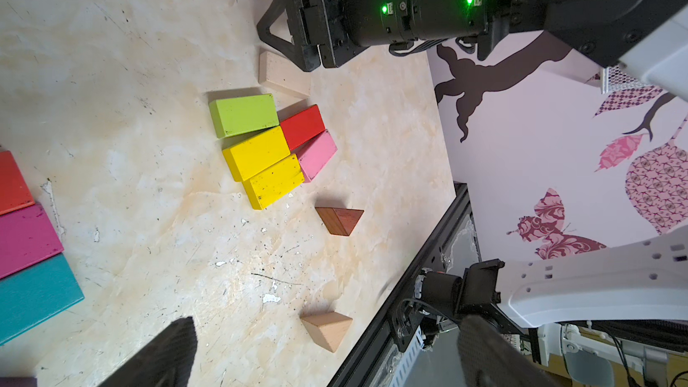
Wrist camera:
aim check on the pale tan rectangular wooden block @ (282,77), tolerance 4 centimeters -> No.
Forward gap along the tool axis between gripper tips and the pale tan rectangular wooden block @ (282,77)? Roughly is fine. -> The remaining forward travel before the fingers are even with the pale tan rectangular wooden block @ (282,77) is 24 centimeters.
